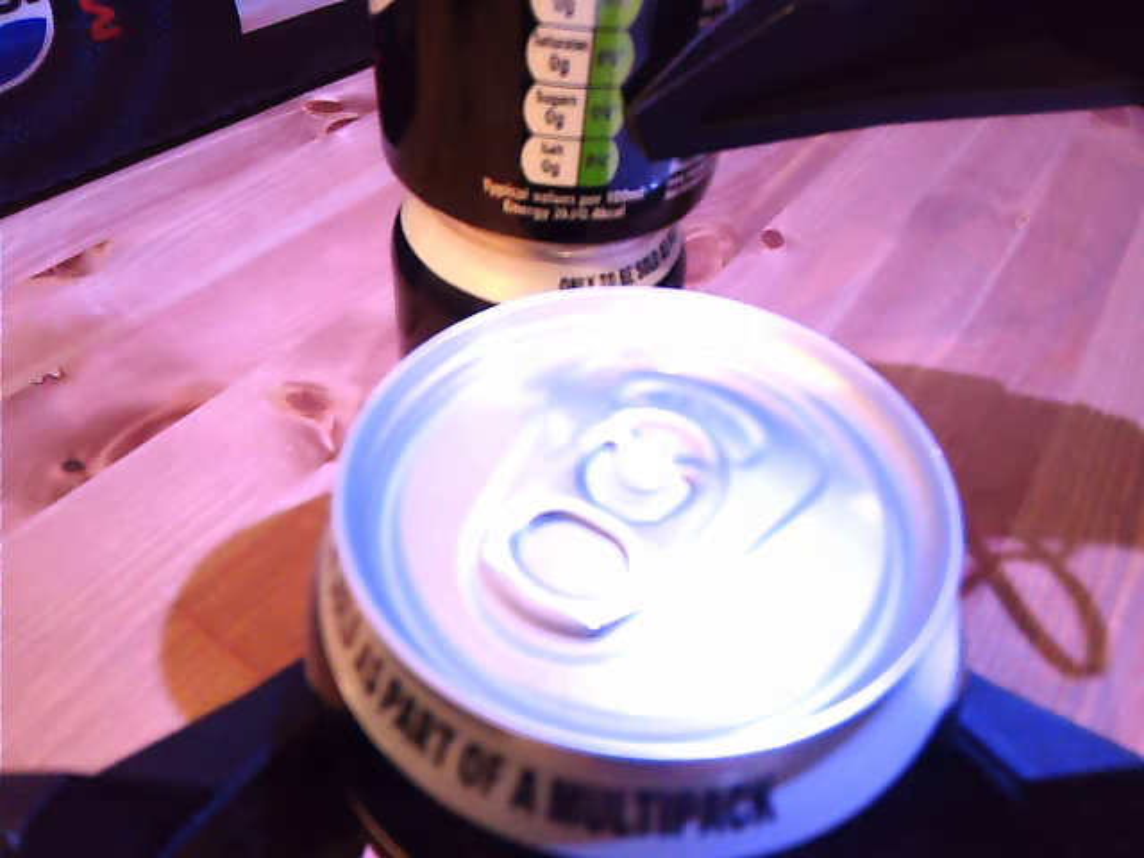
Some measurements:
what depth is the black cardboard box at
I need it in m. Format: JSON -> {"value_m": 0.309}
